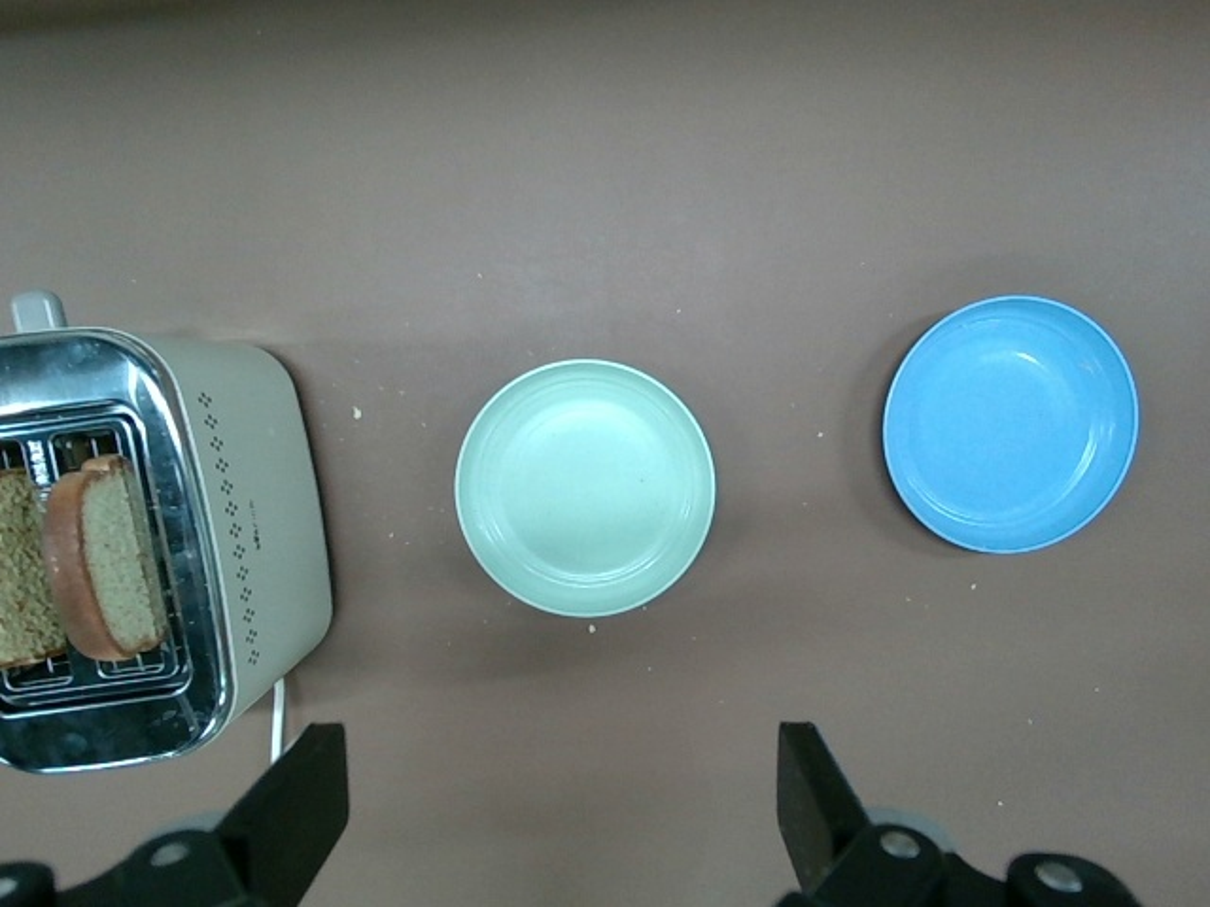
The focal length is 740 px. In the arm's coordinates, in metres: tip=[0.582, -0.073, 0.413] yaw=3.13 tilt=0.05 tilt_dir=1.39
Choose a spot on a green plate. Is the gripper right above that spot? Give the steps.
Green plate: at (587, 467)
Spot straight below the gripper: (602, 470)
Error right in the picture ≈ -0.012 m
Error up in the picture ≈ 0.003 m
Picture right, in the arm's axes = (cos(yaw), sin(yaw)) = (cos(3.13), sin(3.13)) = (-1.000, 0.012)
Picture up, in the arm's axes = (-sin(yaw), cos(yaw)) = (-0.012, -1.000)
Move = error right · picture right + error up · picture up = -0.012 · (-1.000, 0.012) + 0.003 · (-0.012, -1.000) = (0.012, -0.003) m
Goal = tip + move = (0.582, -0.073) + (0.012, -0.003) = (0.594, -0.076) m
Distance to move = √(0.012² + (-0.003)²) = 0.012 m
Lined up (within 0.02 m)? 0.012 < 0.02, so yes
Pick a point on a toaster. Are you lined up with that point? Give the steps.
Toaster: at (203, 414)
Spot straight below the gripper: (602, 470)
Error right in the picture ≈ -0.229 m
Error up in the picture ≈ 0.059 m
Picture right, in the arm's axes = (cos(yaw), sin(yaw)) = (cos(3.13), sin(3.13)) = (-1.000, 0.012)
Picture up, in the arm's axes = (-sin(yaw), cos(yaw)) = (-0.012, -1.000)
Move = error right · picture right + error up · picture up = -0.229 · (-1.000, 0.012) + 0.059 · (-0.012, -1.000) = (0.228, -0.062) m
Goal = tip + move = (0.582, -0.073) + (0.228, -0.062) = (0.810, -0.135) m
Distance to move = √(0.228² + (-0.062)²) = 0.236 m
Lined up (within 0.02 m)? 0.236 ≥ 0.02, so no
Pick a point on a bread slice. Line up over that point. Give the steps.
Bread slice: at (99, 552)
Spot straight below the gripper: (602, 470)
Error right in the picture ≈ -0.252 m
Error up in the picture ≈ -0.006 m
Picture right, in the arm's axes = (cos(yaw), sin(yaw)) = (cos(3.13), sin(3.13)) = (-1.000, 0.012)
Picture up, in the arm's axes = (-sin(yaw), cos(yaw)) = (-0.012, -1.000)
Move = error right · picture right + error up · picture up = -0.252 · (-1.000, 0.012) + (-0.006) · (-0.012, -1.000) = (0.252, 0.003) m
Goal = tip + move = (0.582, -0.073) + (0.252, 0.003) = (0.834, -0.070) m
Distance to move = √(0.252² + 0.003²) = 0.252 m
Lined up to begin with (within 0.02 m)? 0.252 ≥ 0.02, so no
